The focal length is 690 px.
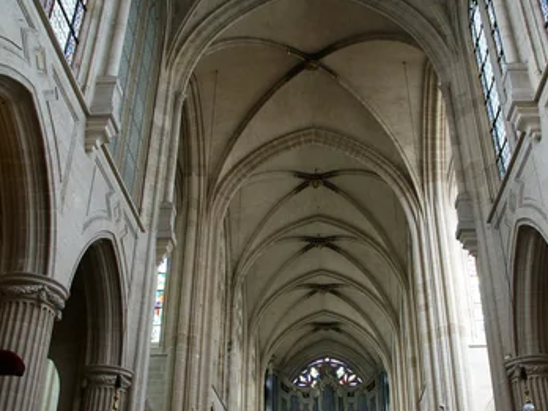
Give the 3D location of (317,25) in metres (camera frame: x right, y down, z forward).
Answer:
(1.26, -5.21, 20.21)

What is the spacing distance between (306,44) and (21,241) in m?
13.6

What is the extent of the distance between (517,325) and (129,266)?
7.13 m

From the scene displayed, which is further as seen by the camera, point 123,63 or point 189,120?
point 189,120

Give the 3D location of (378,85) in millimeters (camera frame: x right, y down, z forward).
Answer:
(3283, -3738, 21641)

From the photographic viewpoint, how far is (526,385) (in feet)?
38.1

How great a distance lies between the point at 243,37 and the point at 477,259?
381 inches

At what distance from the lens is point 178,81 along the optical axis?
16624 millimetres

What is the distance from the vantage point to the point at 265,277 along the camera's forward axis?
107 ft

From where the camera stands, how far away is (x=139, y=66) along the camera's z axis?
47.7ft

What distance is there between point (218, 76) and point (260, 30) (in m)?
2.27

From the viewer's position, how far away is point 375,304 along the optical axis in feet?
112

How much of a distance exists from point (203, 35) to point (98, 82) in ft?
22.1

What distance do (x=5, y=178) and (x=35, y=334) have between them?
6.85ft

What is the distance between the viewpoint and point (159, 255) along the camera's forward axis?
48.2ft

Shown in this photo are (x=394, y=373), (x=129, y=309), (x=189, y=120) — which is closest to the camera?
(x=129, y=309)

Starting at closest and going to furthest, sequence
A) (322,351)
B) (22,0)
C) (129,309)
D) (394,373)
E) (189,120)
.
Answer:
(22,0), (129,309), (189,120), (394,373), (322,351)

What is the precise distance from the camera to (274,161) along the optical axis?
83.2 ft

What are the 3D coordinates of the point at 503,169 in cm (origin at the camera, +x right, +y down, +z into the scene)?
(445, -70, 1330)

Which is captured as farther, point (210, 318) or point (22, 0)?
point (210, 318)

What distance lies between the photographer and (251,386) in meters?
34.4

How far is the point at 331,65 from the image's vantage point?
70.1ft

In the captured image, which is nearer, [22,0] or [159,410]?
[22,0]
